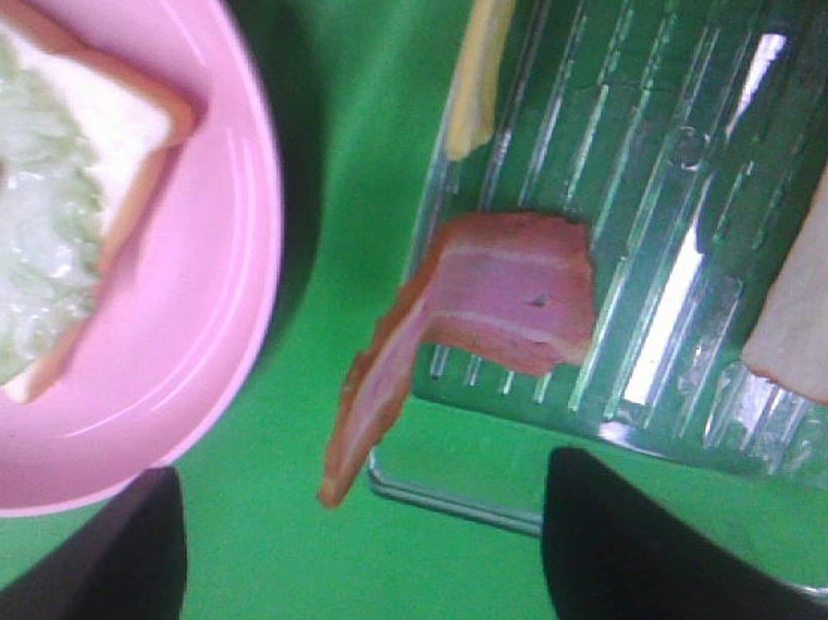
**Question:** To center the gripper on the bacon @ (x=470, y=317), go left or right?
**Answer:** right

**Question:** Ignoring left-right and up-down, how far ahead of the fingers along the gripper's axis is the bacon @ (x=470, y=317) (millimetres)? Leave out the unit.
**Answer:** 109

